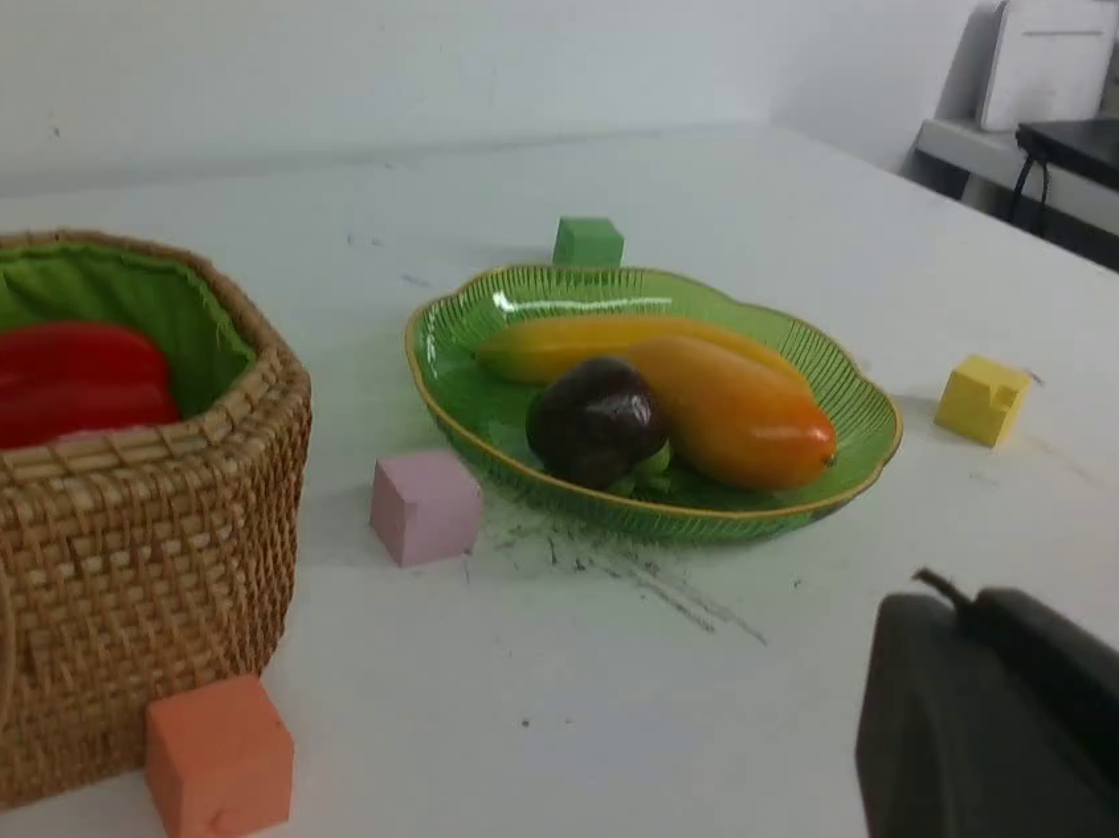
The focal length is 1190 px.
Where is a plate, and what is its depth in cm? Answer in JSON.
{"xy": [477, 405], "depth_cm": 60.4}
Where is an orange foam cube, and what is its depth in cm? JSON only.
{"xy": [219, 740], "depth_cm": 36.0}
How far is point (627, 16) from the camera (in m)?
0.958
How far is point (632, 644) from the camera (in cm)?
47.2
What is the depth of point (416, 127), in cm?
91.3
